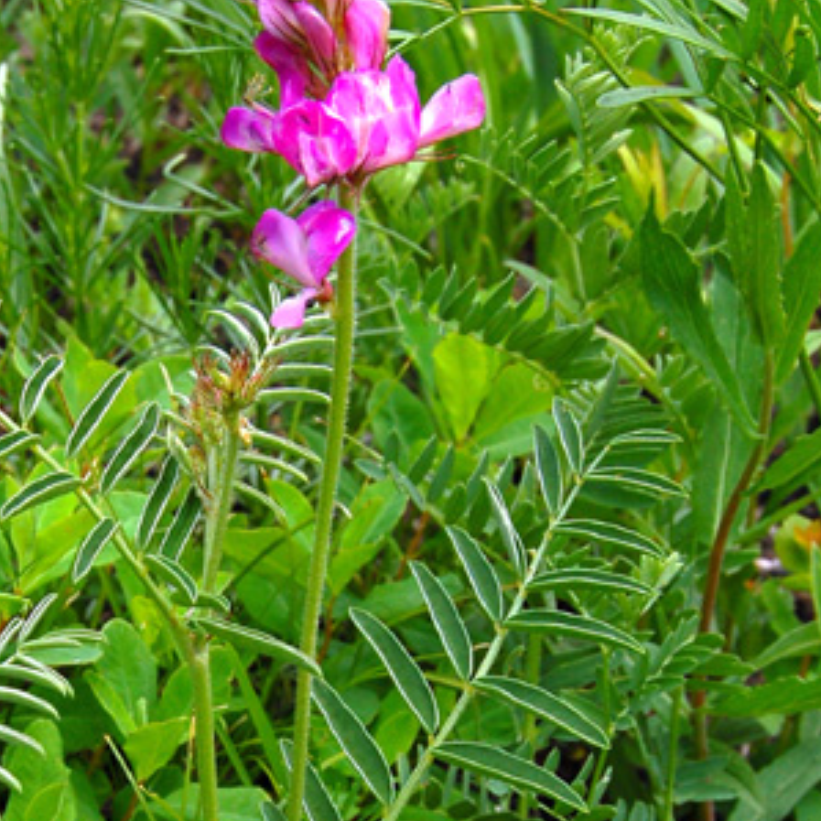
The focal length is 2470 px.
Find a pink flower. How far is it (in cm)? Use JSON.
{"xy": [361, 124], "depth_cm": 44.4}
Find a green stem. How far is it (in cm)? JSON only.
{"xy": [314, 594], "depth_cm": 46.1}
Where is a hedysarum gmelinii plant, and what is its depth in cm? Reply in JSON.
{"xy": [330, 155], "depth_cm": 44.5}
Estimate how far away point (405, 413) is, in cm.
61.2
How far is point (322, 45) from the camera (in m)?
0.446
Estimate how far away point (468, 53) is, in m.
0.755
